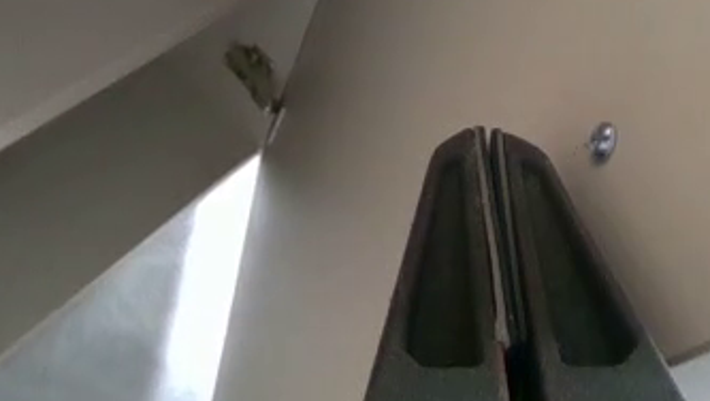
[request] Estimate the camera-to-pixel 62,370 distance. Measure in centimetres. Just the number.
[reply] 70.9
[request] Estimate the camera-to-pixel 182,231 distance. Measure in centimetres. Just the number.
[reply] 81.1
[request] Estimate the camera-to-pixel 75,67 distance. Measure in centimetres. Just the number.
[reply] 38.9
